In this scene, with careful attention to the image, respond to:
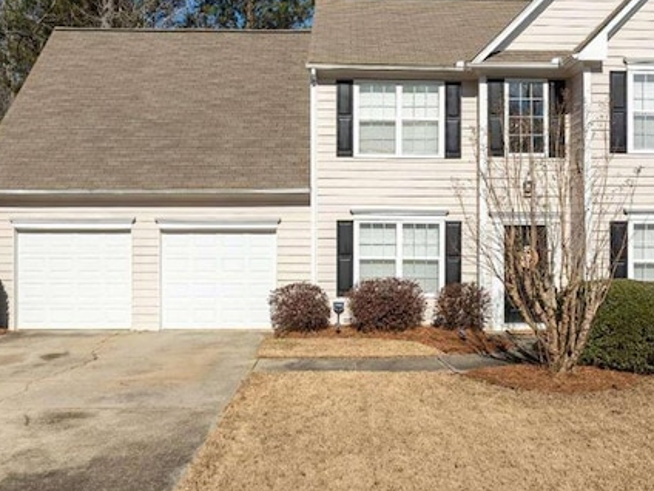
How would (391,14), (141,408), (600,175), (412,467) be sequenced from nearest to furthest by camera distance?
(412,467) → (141,408) → (600,175) → (391,14)

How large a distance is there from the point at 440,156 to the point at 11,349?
8.59 m

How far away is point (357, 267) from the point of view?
12.4 metres

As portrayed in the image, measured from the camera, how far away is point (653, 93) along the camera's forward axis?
11209mm

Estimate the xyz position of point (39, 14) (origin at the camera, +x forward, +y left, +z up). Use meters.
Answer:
(23.01, 10.44, 8.43)

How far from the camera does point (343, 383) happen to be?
26.9 ft

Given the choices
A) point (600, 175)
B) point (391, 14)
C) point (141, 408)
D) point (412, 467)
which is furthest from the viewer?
point (391, 14)

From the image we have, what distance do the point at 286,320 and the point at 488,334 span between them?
3898 millimetres

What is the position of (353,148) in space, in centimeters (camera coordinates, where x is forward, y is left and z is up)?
(1238, -56, 196)

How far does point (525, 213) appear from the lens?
1019 cm

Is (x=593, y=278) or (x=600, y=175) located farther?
(x=600, y=175)

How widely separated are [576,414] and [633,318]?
81.9 inches

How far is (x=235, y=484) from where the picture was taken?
503 centimetres

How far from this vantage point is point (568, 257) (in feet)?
26.2

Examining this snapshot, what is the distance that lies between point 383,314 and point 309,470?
6509 mm

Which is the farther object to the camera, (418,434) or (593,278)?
(593,278)

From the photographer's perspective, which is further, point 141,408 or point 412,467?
point 141,408

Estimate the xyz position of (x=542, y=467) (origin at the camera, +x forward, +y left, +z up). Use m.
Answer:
(5.14, -1.83, -1.87)

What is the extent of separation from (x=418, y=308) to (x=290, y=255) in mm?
2855

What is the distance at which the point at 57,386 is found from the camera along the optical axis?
854 centimetres

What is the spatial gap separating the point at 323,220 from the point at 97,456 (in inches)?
286

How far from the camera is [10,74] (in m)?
24.7

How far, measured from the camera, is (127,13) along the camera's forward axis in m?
23.6
